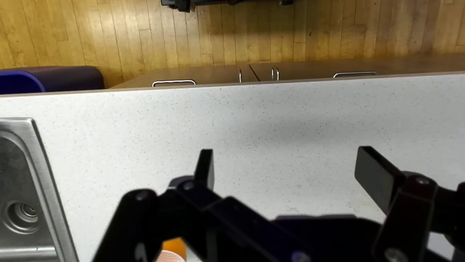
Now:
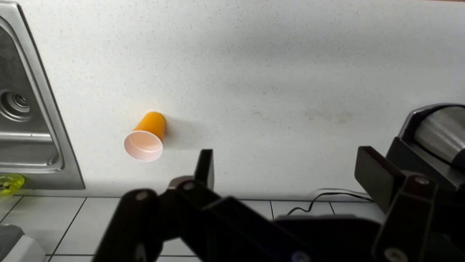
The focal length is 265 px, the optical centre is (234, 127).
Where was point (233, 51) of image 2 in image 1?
[260, 144]
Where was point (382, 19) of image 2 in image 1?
[423, 96]
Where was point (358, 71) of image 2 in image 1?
[405, 153]
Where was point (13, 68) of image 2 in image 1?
[24, 178]
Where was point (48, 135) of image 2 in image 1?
[53, 247]
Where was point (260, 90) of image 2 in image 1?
[294, 183]
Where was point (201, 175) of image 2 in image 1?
on the gripper
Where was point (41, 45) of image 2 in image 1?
[53, 157]
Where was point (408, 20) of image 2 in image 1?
[453, 94]
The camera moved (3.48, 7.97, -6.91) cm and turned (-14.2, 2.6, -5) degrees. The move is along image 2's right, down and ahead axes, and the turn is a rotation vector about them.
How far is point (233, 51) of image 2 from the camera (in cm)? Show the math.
In image 1: (260, 144)
Lens distortion: small
Without the rotation = (260, 144) rotated by (14.2, -2.6, 5) degrees = (249, 80)
Shift in y = 80 − 51 = 29 px
Pixels from centre = 80 − 127 = -47 px
Depth = (focal length × move down − pixels from centre × move ahead) ÷ shift = (265 × 7.97 − (-47) × (-6.91)) ÷ 29 = (2112.05 − 324.77) ÷ 29 = 1787.28 ÷ 29 = 61.6 cm
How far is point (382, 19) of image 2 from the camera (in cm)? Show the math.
In image 1: (423, 96)
Lens distortion: small
Without the rotation = (423, 96) rotated by (14.2, -2.6, 5) degrees = (420, 45)
Shift in x = 420 − 382 = 38 px
Pixels from centre = 420 − 234 = 186 px
Depth = (focal length × move right − pixels from centre × move ahead) ÷ shift = (265 × 3.48 − 186 × (-6.91)) ÷ 38 = (922.2 − (-1285.26)) ÷ 38 = 2207.46 ÷ 38 = 58.1 cm
